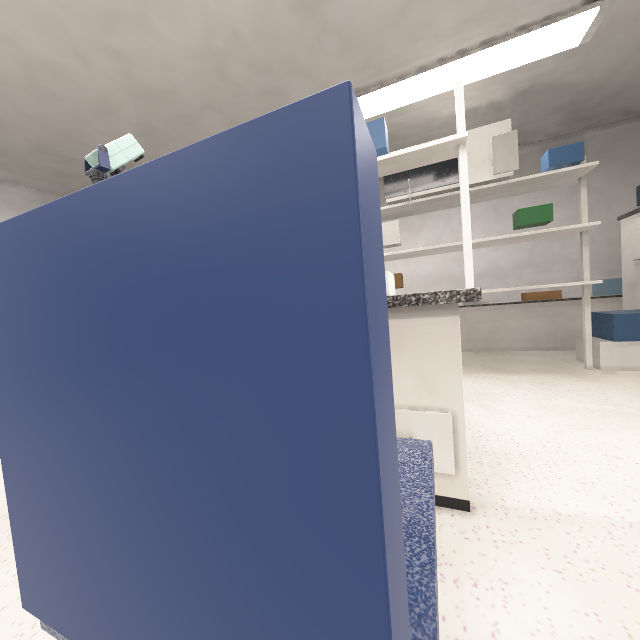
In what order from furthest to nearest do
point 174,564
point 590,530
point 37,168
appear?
point 37,168, point 590,530, point 174,564

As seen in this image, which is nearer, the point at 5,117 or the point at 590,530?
the point at 590,530

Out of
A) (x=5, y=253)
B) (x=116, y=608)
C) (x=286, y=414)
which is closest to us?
(x=286, y=414)

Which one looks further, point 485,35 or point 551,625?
point 485,35

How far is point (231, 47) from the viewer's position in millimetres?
2418

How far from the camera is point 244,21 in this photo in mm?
2211

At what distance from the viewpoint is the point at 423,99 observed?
3.245 m

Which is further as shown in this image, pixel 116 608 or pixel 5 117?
pixel 5 117

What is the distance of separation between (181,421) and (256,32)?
3.322 metres

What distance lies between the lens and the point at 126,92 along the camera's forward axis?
280.0cm

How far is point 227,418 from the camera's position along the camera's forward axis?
19.5cm

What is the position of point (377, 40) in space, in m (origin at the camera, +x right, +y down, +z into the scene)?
(0.526, -2.559, 2.465)

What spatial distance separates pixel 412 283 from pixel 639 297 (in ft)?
9.473

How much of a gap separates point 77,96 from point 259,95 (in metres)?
1.868

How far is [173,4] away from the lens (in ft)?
6.727

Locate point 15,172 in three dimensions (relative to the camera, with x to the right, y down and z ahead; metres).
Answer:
(-4.577, -2.217, 4.046)

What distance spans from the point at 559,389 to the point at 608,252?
337.7cm

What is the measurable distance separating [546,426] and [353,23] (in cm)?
348.0

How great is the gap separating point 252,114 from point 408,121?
205.0cm

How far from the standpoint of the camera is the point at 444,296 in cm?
102.3

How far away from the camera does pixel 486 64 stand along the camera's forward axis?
8.985 ft

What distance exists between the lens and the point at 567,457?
141.8 cm

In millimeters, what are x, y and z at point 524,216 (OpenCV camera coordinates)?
(2166, -1096, 2851)
